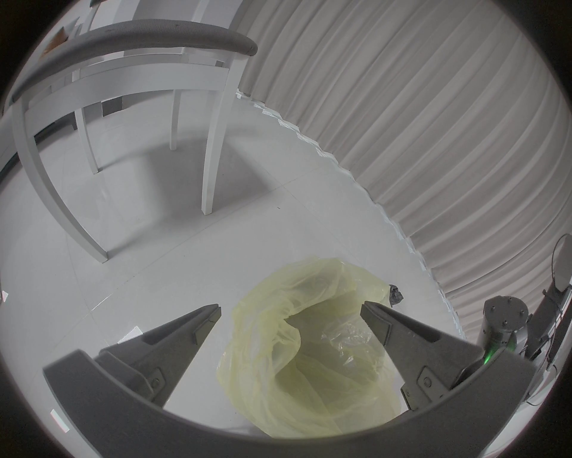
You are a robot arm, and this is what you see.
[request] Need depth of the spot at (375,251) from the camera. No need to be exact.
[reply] 78cm
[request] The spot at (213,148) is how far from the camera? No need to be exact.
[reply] 28cm
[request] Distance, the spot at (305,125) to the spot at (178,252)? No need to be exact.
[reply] 126cm
